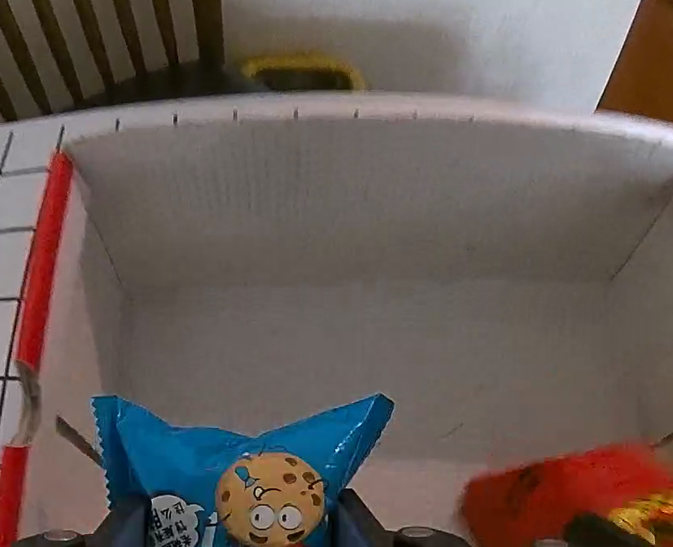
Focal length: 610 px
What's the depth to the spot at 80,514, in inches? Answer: 8.1 in
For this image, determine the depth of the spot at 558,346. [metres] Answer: 0.305 m
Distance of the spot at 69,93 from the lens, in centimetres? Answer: 81.8 cm
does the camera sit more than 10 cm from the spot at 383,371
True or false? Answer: True
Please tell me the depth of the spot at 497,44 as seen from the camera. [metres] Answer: 1.133 m
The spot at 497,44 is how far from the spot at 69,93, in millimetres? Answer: 799 mm
